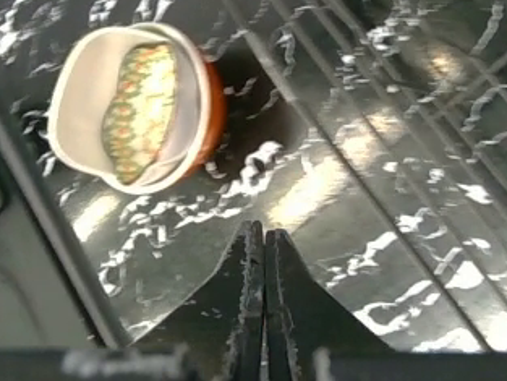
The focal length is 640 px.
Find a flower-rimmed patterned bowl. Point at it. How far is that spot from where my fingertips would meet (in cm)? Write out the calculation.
Where the fingertips would meet: pixel (264, 240), depth ≈ 14.9 cm
Flower-rimmed patterned bowl: pixel (138, 106), depth ≈ 45.9 cm
Ahead = object depth - fingertip depth = 45.9 - 14.9 = 31.0 cm
Right of the fingertips ≈ -9.5 cm
Down from the fingertips ≈ -5.7 cm
Total distance = √(ahead² + right² + down²) = √(31.0² + (-9.5)² + (-5.7)²) = 32.9 cm
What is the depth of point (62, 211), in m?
0.558
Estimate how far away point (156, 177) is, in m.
0.420
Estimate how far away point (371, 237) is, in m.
0.404
